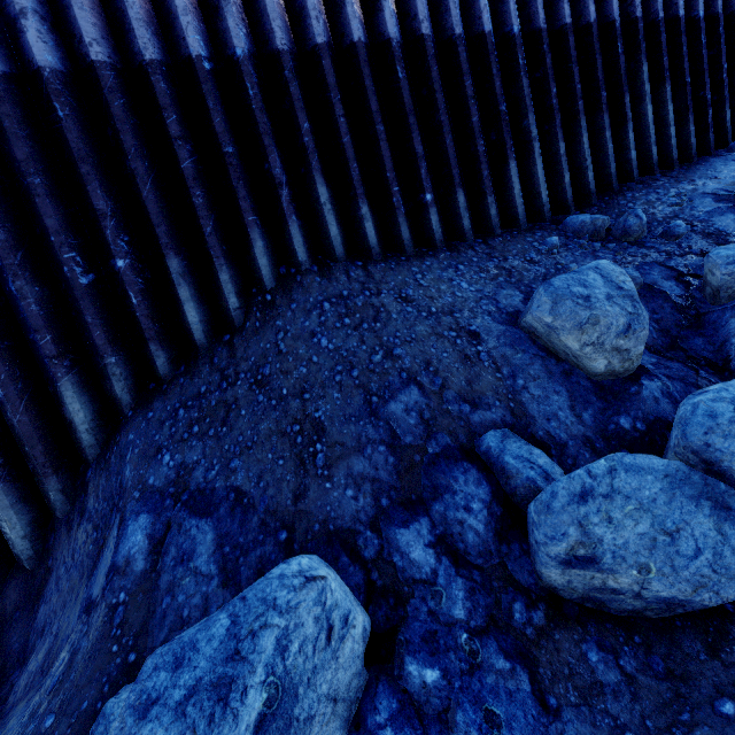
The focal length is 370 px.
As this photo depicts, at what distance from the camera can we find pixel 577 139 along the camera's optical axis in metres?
5.96

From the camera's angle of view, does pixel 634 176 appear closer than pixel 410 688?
No

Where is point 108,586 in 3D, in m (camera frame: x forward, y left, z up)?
(3.19, 2.24, -1.90)

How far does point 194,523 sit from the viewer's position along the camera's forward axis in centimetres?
330

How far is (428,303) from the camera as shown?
14.5ft

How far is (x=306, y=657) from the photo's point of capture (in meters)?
2.01

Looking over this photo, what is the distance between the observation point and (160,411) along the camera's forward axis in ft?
13.7

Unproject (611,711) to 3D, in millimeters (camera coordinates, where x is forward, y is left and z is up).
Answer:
(2045, -1358, -1914)

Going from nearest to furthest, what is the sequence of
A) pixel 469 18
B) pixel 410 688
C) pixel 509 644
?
pixel 410 688 < pixel 509 644 < pixel 469 18

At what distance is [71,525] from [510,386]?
5.03 metres

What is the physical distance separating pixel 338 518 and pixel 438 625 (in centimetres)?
105

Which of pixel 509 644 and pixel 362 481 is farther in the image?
pixel 362 481

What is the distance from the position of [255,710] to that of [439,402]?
252 cm

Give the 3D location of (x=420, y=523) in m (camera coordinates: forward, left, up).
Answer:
(2.93, -0.43, -1.24)

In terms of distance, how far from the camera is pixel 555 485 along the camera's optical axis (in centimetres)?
239

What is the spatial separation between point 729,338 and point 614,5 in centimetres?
596

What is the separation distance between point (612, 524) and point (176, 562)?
3.33m

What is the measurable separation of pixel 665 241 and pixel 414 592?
539 cm

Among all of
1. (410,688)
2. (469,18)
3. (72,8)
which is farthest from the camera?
(469,18)

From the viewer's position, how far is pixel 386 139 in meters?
4.95

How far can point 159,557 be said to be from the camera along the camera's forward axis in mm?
3199

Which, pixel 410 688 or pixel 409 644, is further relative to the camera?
pixel 409 644

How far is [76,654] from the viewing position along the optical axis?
117 inches
